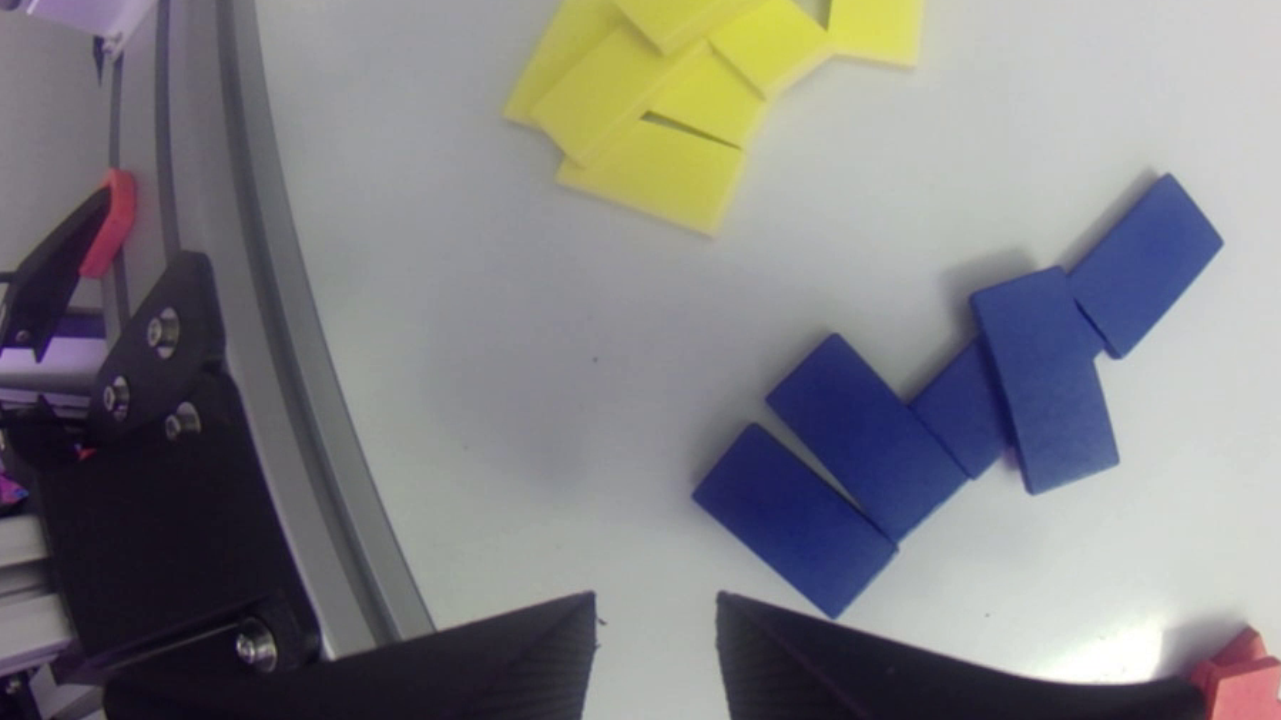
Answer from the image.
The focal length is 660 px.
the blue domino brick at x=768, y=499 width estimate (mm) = 21
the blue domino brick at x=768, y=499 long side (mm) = 42
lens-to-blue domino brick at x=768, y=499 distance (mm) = 137
